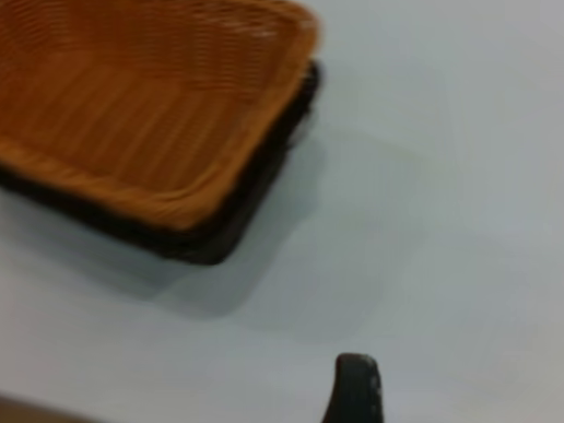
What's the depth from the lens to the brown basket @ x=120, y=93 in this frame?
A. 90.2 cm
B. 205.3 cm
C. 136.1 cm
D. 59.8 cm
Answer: D.
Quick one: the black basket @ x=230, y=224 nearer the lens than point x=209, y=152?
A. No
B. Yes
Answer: B.
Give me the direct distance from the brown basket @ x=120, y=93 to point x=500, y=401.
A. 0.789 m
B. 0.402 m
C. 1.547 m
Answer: B.
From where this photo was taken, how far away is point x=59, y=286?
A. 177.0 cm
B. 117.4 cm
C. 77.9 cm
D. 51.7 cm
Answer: D.
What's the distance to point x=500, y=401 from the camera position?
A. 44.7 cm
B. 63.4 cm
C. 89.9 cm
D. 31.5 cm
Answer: A.
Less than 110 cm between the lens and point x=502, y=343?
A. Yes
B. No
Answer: A.
